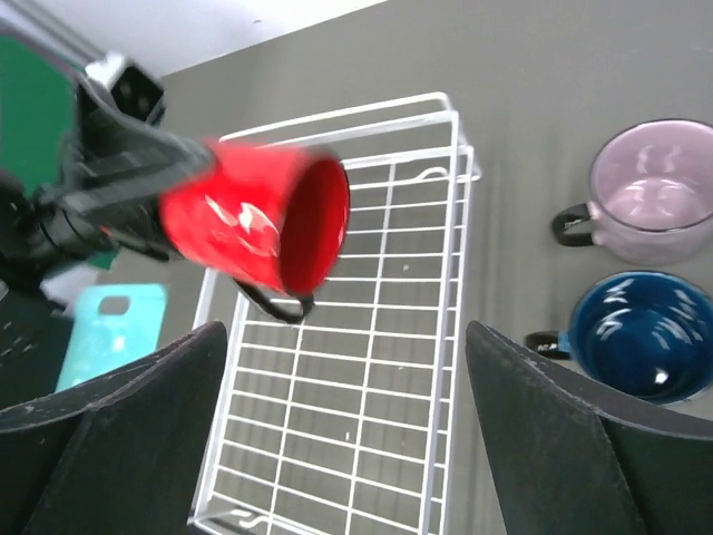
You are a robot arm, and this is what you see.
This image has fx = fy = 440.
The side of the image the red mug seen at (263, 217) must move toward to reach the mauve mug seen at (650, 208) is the right.
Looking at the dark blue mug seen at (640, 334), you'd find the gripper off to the left in this shot.
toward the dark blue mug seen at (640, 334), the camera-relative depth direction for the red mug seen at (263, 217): farther
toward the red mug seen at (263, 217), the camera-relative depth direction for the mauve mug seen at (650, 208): closer
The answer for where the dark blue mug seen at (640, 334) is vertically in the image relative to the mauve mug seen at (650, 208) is down.
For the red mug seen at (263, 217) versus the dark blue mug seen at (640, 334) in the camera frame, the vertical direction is up.
